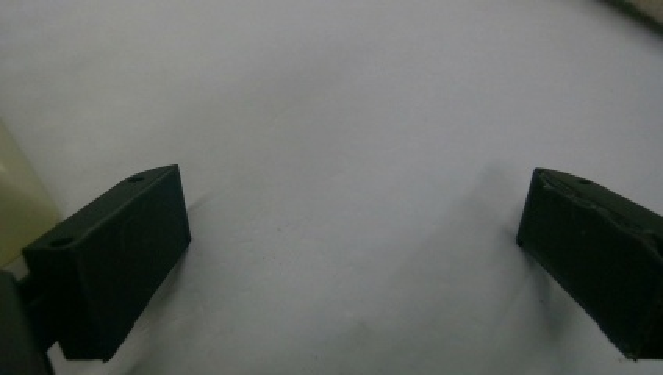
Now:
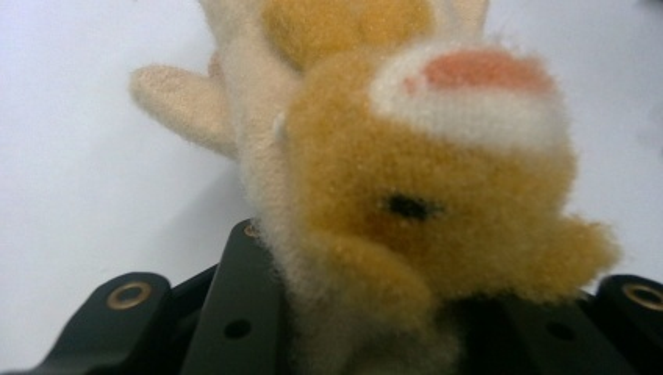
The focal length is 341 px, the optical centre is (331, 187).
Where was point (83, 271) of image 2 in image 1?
out of view
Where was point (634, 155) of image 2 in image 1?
out of view
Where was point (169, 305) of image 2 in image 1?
on the gripper
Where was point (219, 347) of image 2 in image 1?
on the gripper
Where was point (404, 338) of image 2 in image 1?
out of view
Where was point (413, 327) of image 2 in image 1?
out of view
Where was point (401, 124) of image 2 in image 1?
out of view
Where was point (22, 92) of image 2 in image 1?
out of view
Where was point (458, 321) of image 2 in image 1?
out of view
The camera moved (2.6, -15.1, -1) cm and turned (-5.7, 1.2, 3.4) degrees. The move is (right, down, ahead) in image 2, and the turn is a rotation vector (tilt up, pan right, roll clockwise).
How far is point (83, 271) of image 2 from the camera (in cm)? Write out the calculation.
In image 1: out of view, so can't triangulate
Estimated depth ≈ 14.4 cm
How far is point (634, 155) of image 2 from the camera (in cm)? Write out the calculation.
In image 1: out of view, so can't triangulate
Estimated depth ≈ 16.7 cm
